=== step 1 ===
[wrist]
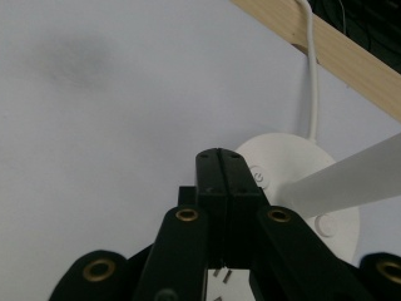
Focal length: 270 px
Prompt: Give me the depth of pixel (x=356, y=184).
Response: 12.4 centimetres

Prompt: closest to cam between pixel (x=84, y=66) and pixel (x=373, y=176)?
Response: Pixel (x=373, y=176)

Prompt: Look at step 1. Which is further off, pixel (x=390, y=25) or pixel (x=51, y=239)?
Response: Pixel (x=390, y=25)

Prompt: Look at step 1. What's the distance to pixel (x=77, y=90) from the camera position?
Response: 20.1 centimetres

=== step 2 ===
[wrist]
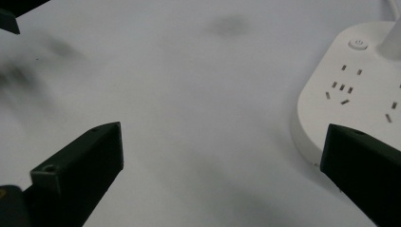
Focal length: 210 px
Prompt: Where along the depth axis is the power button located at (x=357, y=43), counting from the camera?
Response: 20.0 centimetres

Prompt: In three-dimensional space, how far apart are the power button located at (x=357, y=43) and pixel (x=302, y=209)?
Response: 16.6 centimetres

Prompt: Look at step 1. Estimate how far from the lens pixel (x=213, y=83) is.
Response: 23.5 centimetres

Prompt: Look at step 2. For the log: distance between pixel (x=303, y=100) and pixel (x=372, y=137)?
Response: 10.6 centimetres

